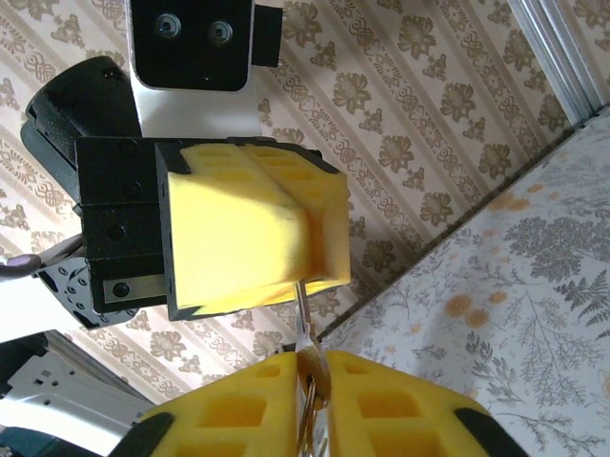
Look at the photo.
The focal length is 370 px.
Is the camera more than 200 mm away from the key at [301, 309]? Return a boolean. false
Using depth, how far is pixel [165, 98] from the key at [301, 309]? 99 mm
Measure the straight-line distance from pixel [461, 59] to pixel [207, 112]. 634 mm
For this image, determine the depth of pixel [165, 98]. 141 mm
ok so pixel [126, 209] and pixel [587, 320], which one is further away from the camera in this shot pixel [587, 320]
Which has the larger distance to the camera, pixel [109, 280] or pixel [68, 56]? pixel [68, 56]
